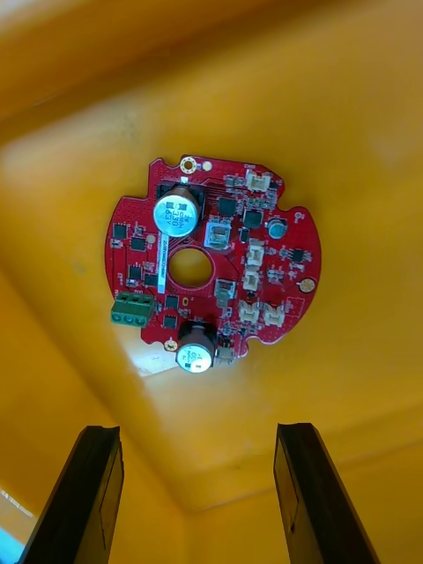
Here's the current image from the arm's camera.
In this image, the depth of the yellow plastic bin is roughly 0.13 m.
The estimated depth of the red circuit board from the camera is 0.13 m.
